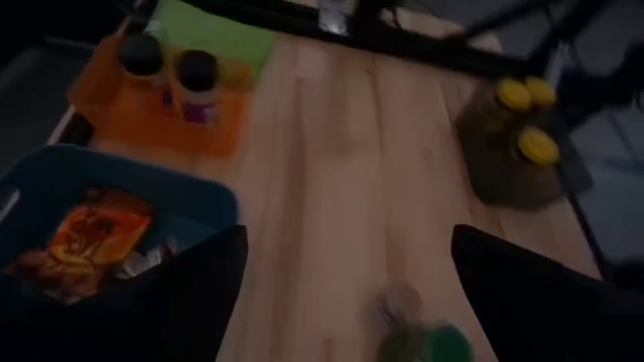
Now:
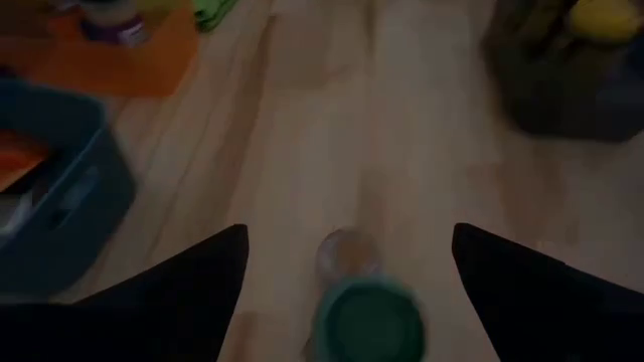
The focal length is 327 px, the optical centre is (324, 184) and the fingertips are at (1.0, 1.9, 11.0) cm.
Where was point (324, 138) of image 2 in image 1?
[359, 201]
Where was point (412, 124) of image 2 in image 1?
[415, 192]
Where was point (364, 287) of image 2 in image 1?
[444, 334]
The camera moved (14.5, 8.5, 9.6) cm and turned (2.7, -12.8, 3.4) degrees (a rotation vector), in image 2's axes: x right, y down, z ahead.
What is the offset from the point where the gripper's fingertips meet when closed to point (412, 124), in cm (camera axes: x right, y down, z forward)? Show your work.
Match in image 1: (415, 192)
Lens distortion: small
Without the rotation = (415, 192) rotated by (-2.7, 12.8, -3.4) degrees = (502, 201)
Shift in x = 502 - 412 = 90 px
Pixels from centre = 502 - 324 = 178 px
Depth = (focal length × move right - pixels from centre × move ahead) / shift = (327 × 14.5 - 178 × 9.6) / 90 = (4741.5 - 1708.8) / 90 = 3032.7 / 90 = 33.7 cm
Right of the camera = (x - centre x) × depth / focal length = (412 - 324) × 33.7 / 327 = 9.1 cm
Down from the camera = (y - centre y) × depth / focal length = (124 - 184) × 33.7 / 327 = -6.2 cm
Offset = (right, down, depth) - fingertips = (9.1, -6.2, 33.7) - (1.0, 1.9, 11.0) = (8.1, -8.1, 22.7) cm
Between the fingers? no
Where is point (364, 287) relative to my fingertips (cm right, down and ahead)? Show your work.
Match in image 1: (444, 334)
Lens distortion: small
Without the rotation = (444, 334) rotated by (-2.7, 12.8, -3.4) degrees = (551, 362)
Shift in x = 551 - 364 = 187 px
Pixels from centre = 551 - 324 = 227 px
Depth = (focal length × move right - pixels from centre × move ahead) / shift = (327 × 14.5 - 227 × 9.6) / 187 = (4741.5 - 2179.2) / 187 = 2562.3 / 187 = 13.7 cm
Right of the camera = (x - centre x) × depth / focal length = (364 - 324) × 13.7 / 327 = 1.7 cm
Down from the camera = (y - centre y) × depth / focal length = (287 - 184) × 13.7 / 327 = 4.3 cm
Offset = (right, down, depth) - fingertips = (1.7, 4.3, 13.7) - (1.0, 1.9, 11.0) = (0.7, 2.4, 2.7) cm
Between the fingers? no
